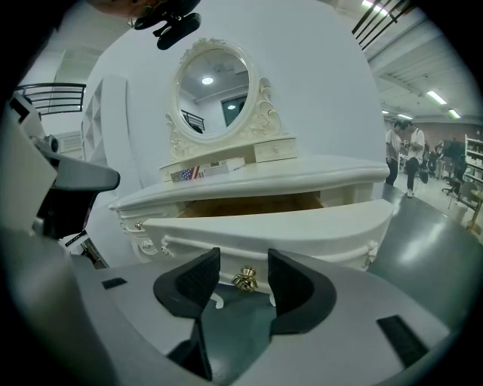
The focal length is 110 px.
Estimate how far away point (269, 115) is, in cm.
47.7
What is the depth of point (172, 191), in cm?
23.4
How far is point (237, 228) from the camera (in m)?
0.115
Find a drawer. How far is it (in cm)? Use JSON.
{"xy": [279, 149], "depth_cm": 41.7}
